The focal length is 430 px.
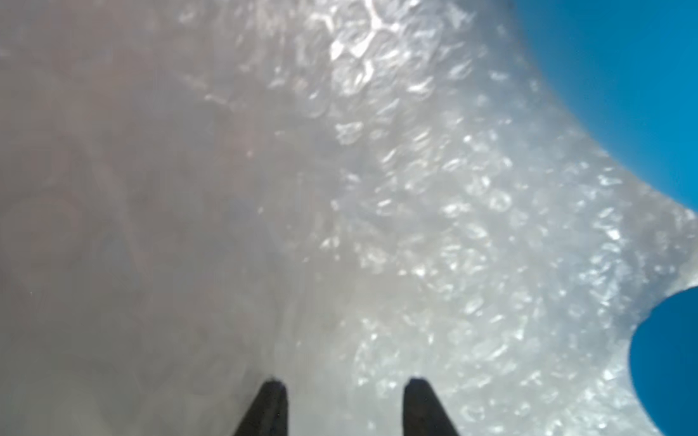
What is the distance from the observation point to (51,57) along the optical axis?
0.082 m

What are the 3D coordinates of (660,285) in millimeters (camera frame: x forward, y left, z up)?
(155, -108, -21)

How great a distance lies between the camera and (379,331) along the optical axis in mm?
131

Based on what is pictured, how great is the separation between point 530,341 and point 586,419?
4.7 centimetres

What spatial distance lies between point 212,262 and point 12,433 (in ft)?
0.218

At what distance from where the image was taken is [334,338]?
12.8cm

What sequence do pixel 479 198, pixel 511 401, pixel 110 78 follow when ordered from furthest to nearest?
1. pixel 511 401
2. pixel 479 198
3. pixel 110 78

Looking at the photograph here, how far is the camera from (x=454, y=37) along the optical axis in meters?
0.099

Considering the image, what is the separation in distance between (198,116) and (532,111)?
86 millimetres

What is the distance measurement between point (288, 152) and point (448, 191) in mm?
45

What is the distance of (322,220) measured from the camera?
11.3 centimetres

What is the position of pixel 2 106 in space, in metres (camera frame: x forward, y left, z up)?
(0.084, 0.071, 0.022)

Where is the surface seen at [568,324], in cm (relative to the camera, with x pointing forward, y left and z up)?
(14.9, -7.3, -3.2)

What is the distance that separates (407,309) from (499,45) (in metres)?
0.073

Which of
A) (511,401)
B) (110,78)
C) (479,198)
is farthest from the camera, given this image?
(511,401)

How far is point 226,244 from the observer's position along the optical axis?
10.9 cm

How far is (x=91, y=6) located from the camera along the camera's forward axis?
0.080 meters

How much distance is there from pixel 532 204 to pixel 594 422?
9.4 cm

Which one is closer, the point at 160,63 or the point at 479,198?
the point at 160,63

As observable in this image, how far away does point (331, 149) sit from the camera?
10.4 centimetres

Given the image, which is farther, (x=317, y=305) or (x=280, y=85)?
(x=317, y=305)

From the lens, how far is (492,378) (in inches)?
5.84

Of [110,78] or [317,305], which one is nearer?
[110,78]
